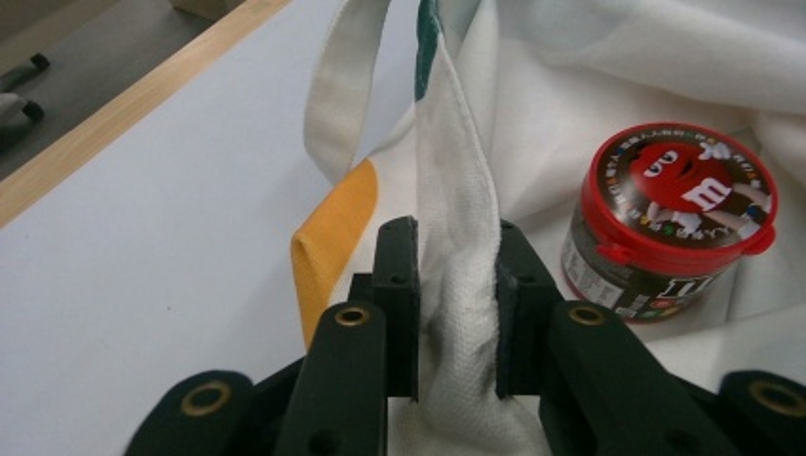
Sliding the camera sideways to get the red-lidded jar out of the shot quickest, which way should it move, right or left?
left
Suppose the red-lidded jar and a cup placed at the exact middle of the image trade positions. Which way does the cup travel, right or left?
right
